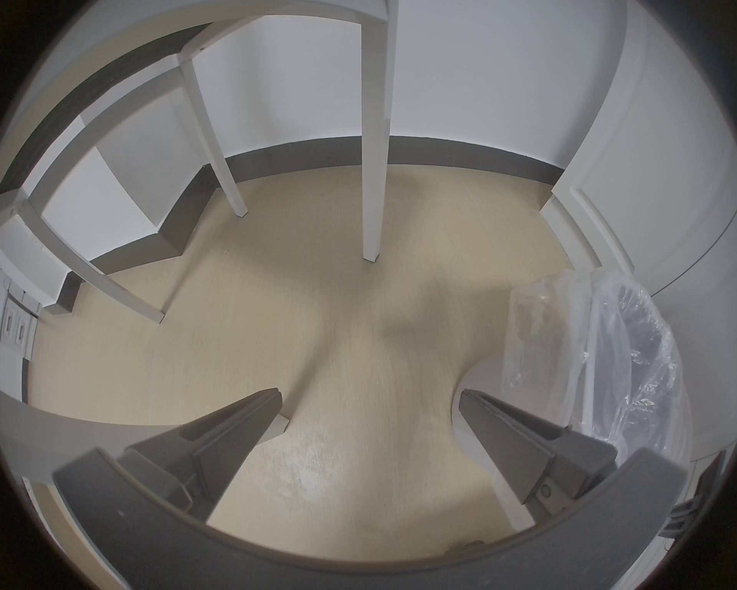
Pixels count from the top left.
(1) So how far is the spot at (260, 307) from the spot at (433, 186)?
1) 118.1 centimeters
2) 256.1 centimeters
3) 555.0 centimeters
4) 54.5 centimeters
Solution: 4)
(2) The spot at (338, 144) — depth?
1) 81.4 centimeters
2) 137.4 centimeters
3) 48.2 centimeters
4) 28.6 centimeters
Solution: 3)
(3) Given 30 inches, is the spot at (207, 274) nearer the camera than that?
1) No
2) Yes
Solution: 2)
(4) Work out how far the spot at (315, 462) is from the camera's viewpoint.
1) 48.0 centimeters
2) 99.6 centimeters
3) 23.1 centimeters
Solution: 3)
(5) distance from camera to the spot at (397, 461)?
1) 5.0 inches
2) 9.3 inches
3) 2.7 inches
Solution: 2)
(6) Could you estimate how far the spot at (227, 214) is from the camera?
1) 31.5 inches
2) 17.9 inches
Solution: 2)
